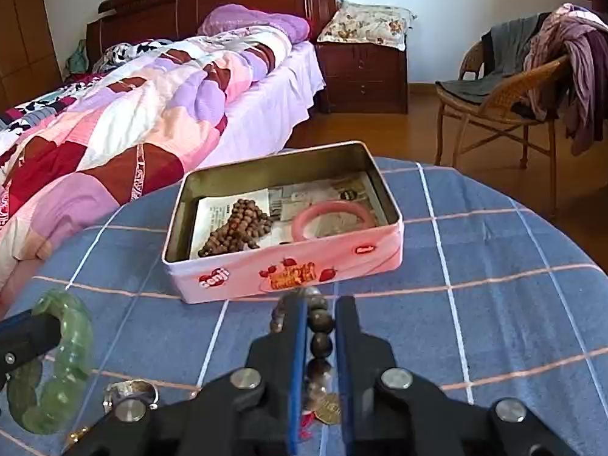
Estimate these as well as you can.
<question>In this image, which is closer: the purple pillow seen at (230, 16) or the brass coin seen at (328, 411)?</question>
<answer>the brass coin</answer>
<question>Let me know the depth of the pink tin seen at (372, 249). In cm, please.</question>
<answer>29.1cm</answer>
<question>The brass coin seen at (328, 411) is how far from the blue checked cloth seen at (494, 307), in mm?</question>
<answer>146mm</answer>
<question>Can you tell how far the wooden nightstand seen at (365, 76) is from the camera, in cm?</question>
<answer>208.7cm</answer>
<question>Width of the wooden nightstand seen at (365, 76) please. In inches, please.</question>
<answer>19.3in</answer>
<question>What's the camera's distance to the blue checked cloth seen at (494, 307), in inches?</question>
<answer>10.1in</answer>
